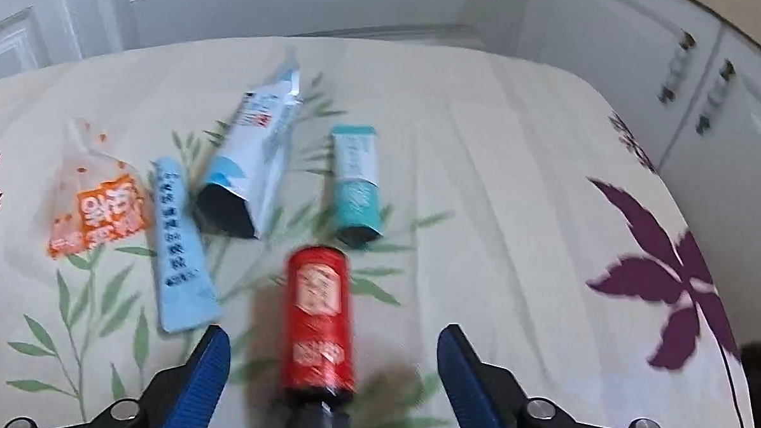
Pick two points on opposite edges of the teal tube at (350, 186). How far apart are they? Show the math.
Actual span ~ 2.0 cm
Opposite edges: (333, 187), (378, 185)
Span in pixels = sqrt((378 - 333)**2 + (187 - 185)**2) = 45 px
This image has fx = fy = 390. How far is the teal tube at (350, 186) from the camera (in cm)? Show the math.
Distance from the camera = focal length * actual span / span in pixels = 390 * 2.0 / 45 = 17.3 cm
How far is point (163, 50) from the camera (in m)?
0.314
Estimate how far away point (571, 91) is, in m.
0.267
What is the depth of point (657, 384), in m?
0.113
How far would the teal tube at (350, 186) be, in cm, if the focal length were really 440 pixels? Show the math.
Distance from the camera = focal length * actual span / span in pixels = 440 * 2.0 / 45 = 19.6 cm
